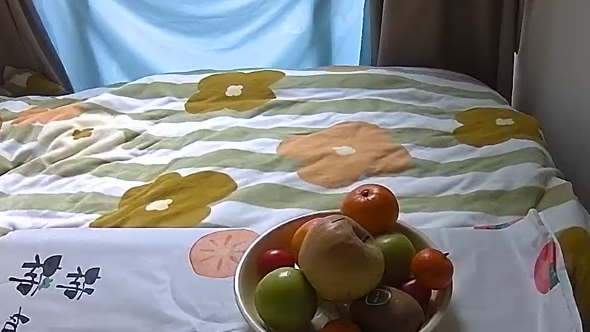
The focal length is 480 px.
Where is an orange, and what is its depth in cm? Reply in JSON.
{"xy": [373, 207], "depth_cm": 46.3}
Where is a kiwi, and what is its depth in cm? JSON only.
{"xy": [388, 314], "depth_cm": 39.2}
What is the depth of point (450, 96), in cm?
128.6
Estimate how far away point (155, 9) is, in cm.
152.2
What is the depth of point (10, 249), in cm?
51.5
